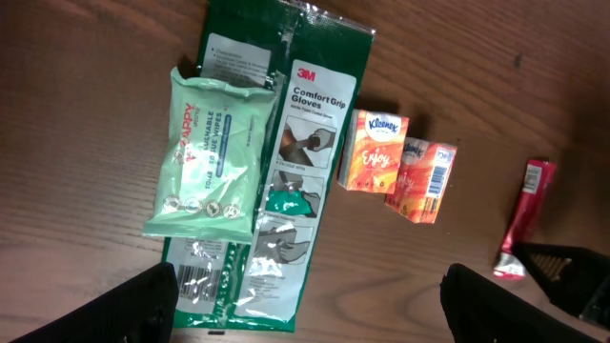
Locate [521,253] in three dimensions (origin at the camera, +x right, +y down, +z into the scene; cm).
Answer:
(25.9, 9.9, 37.1)

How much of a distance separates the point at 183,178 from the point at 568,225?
49.6 cm

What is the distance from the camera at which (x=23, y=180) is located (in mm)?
233

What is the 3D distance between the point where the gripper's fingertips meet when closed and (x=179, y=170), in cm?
17.0

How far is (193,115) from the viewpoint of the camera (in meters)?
0.225

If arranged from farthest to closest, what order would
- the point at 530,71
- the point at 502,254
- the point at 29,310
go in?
the point at 502,254 > the point at 530,71 > the point at 29,310

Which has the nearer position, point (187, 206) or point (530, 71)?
point (187, 206)

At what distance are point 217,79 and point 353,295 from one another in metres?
0.264

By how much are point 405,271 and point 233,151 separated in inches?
9.69

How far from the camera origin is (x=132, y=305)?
0.075m

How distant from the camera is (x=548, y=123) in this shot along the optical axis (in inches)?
14.63

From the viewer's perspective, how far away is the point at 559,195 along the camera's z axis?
405 millimetres

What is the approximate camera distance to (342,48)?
270 mm

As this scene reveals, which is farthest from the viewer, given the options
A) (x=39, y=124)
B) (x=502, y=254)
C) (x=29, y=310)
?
(x=502, y=254)

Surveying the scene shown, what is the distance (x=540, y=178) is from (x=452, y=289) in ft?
1.232

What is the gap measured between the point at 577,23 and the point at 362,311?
0.411 m

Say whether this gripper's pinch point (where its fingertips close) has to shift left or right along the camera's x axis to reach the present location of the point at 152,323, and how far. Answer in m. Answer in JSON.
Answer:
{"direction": "left", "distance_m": 0.042}

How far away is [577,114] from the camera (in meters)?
0.382

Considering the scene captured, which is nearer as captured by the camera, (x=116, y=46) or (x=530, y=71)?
(x=116, y=46)

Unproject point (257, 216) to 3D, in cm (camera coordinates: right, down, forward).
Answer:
(-4.4, 3.9, 27.3)

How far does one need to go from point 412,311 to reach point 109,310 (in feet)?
1.241

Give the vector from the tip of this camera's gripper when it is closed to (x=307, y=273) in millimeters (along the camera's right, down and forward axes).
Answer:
(0, 67, 210)

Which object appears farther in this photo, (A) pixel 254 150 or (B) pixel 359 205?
(B) pixel 359 205

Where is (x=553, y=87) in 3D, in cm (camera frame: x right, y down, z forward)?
(29.0, -10.0, 36.2)

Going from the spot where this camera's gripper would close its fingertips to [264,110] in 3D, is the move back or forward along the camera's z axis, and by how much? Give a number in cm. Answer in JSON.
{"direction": "forward", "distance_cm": 14.9}

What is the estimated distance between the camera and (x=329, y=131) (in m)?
0.277

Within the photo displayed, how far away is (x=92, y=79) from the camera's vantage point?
23.1 cm
